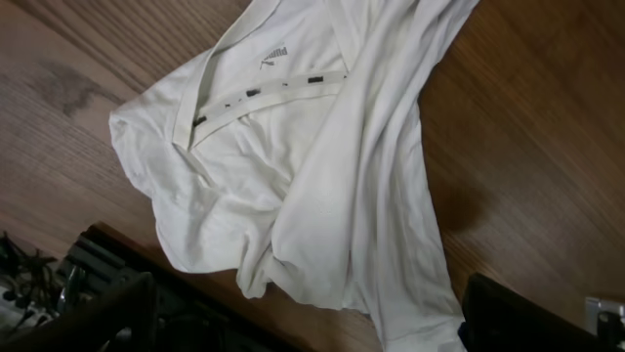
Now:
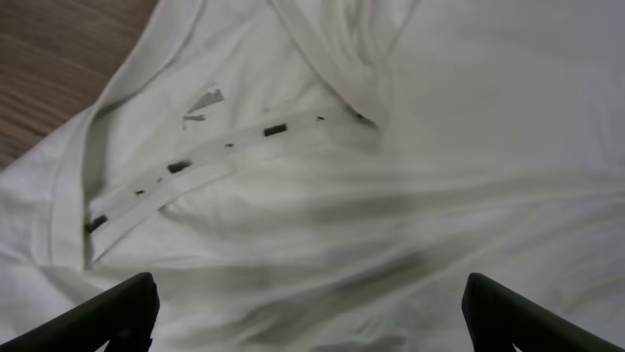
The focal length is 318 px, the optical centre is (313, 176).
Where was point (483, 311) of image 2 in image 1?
on the gripper
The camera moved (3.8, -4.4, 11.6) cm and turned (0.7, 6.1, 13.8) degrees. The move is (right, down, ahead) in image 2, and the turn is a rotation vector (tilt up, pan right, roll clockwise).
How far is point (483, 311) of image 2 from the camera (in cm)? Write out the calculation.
In image 1: it moves with the camera, so can't triangulate
Depth by eye ≈ 8.5 cm
